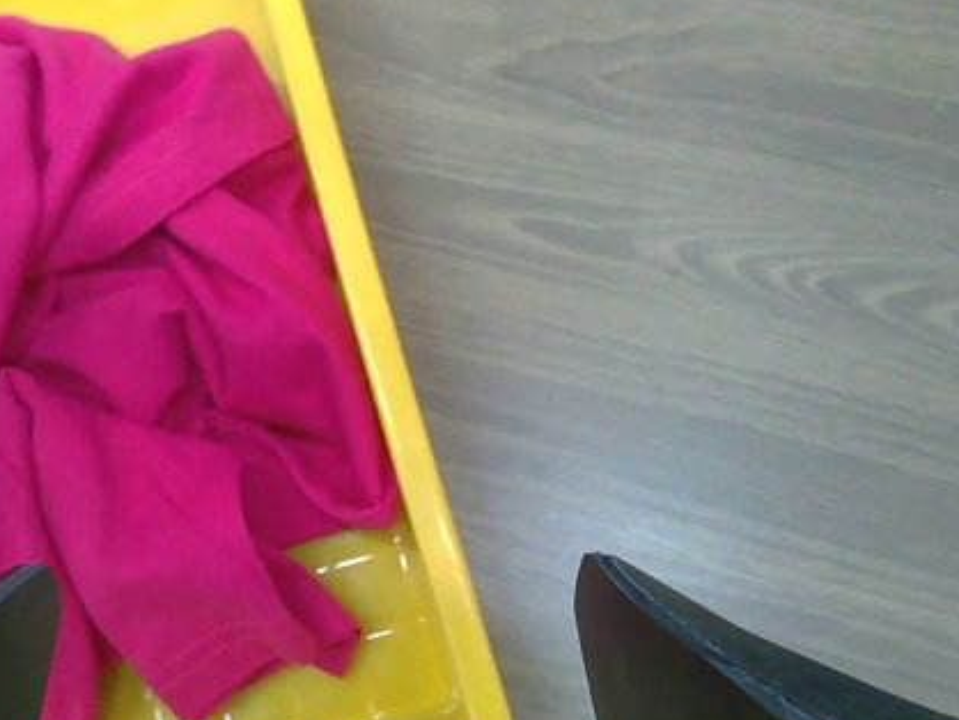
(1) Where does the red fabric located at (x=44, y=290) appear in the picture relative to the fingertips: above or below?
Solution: above
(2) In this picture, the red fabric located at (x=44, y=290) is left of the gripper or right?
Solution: left
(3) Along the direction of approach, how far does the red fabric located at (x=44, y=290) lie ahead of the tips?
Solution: around 16.0 centimetres
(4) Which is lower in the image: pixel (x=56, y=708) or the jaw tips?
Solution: pixel (x=56, y=708)
